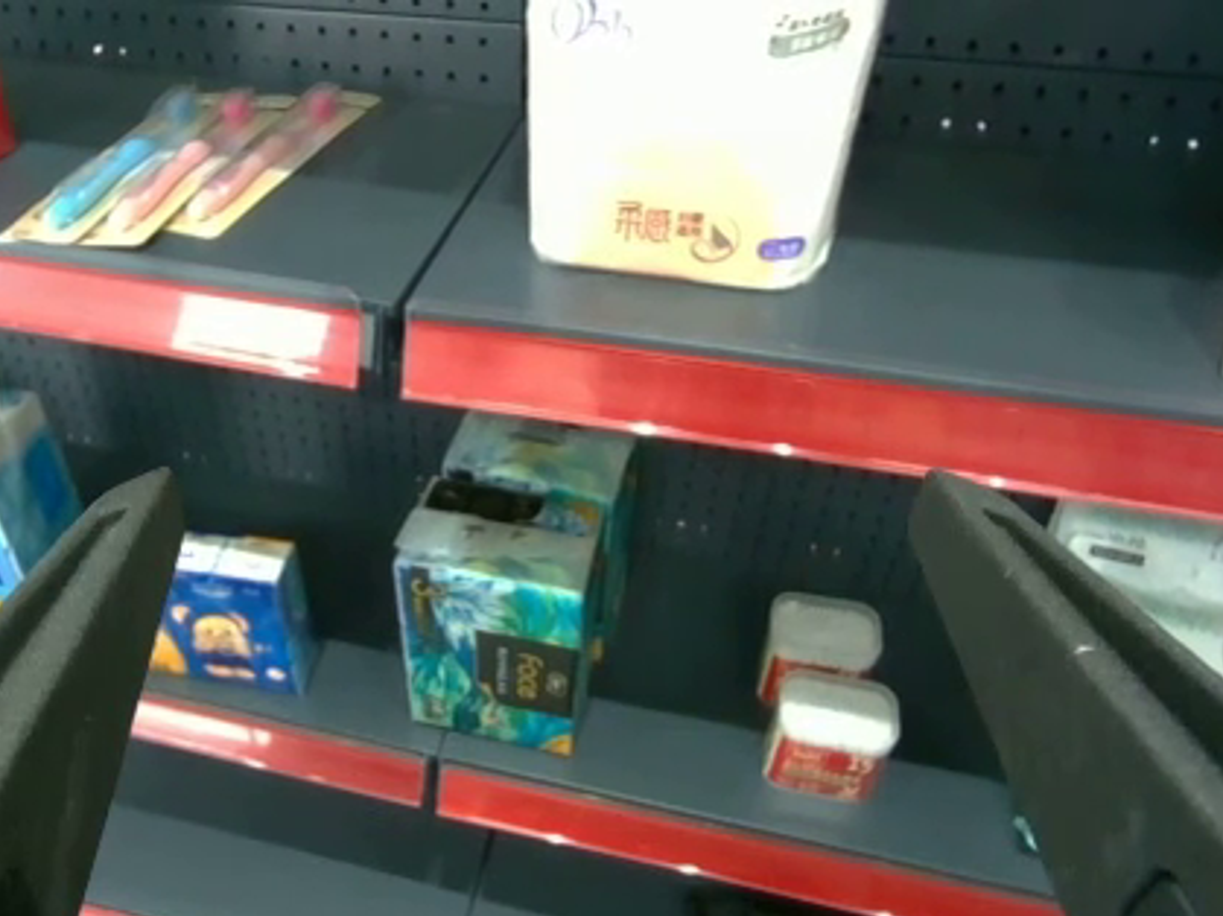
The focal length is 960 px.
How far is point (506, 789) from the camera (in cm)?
72.8
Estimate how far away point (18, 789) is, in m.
0.085
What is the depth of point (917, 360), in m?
0.444
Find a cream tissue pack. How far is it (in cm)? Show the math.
Position in the image: (693, 97)
Opposite edges: (532, 144), (850, 144)
Apparent size = 850 - 532 = 318 px
Physical size ≈ 15.2 cm
Depth = focal length · physical size / apparent size = 960 · 15.2 / 318 = 45.9 cm
